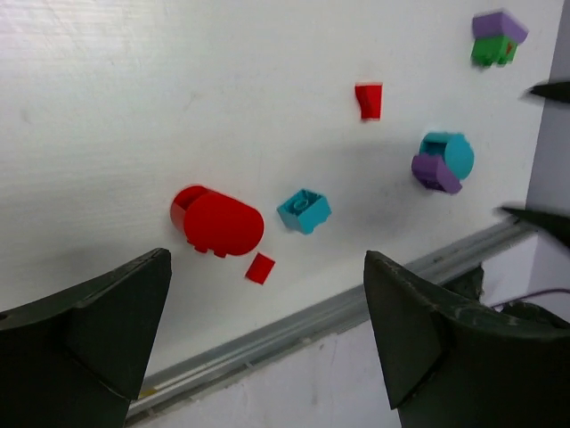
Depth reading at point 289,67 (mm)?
274 mm
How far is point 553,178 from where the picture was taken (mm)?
585 mm
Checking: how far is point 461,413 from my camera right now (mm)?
72 mm
